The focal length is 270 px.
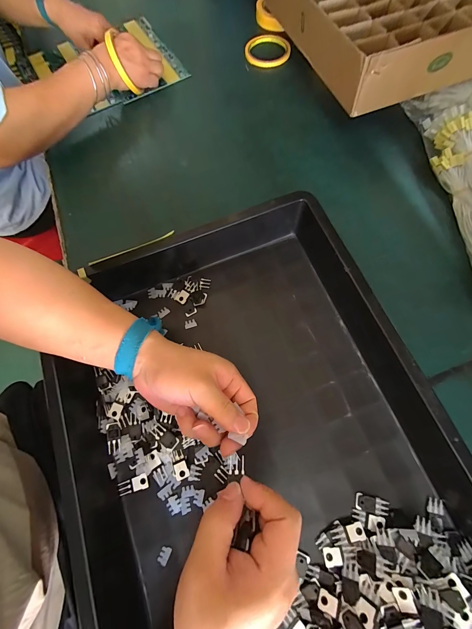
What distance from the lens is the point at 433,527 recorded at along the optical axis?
283mm

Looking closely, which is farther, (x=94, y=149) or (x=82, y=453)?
(x=94, y=149)

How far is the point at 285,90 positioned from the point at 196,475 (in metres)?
0.663

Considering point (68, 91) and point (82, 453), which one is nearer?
point (82, 453)

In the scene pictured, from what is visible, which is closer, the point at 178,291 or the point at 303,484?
the point at 303,484

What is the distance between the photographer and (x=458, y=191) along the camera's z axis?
41.2 centimetres

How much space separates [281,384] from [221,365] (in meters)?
0.121

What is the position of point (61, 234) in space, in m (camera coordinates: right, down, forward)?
(-0.282, -0.129, 0.432)

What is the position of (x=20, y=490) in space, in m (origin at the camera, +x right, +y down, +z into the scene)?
(-0.262, 0.215, 0.326)

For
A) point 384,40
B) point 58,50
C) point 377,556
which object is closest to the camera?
point 377,556

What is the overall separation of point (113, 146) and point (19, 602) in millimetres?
640

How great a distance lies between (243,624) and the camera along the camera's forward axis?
0.163 metres

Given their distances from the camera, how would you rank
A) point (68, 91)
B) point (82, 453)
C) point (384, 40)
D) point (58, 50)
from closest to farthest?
point (82, 453) → point (384, 40) → point (68, 91) → point (58, 50)

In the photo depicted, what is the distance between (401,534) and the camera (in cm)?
27.0

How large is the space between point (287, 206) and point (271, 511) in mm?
322

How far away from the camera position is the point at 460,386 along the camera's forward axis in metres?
0.331

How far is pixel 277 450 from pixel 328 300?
20.4 cm

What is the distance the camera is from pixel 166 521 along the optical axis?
297mm

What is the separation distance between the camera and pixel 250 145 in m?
0.483

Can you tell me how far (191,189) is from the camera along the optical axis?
47.6cm

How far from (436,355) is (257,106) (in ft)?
1.708

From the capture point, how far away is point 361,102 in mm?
390

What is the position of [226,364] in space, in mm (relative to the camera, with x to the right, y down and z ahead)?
(-10, 50, 267)
